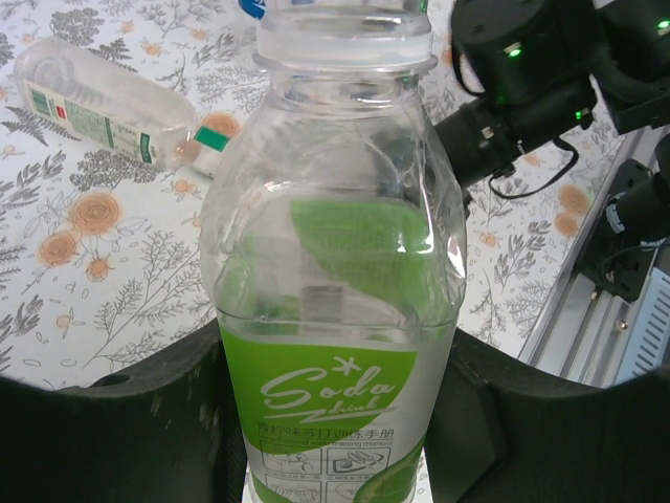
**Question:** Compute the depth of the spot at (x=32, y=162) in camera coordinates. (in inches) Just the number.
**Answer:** 14.6

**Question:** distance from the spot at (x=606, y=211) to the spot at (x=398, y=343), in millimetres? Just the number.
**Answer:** 494

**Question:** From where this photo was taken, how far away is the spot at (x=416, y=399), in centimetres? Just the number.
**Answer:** 9.1

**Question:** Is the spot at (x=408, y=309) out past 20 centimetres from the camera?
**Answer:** No.

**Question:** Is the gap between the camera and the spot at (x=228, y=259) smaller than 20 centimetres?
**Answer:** Yes.

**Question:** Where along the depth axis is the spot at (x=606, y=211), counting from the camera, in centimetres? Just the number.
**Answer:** 46.6

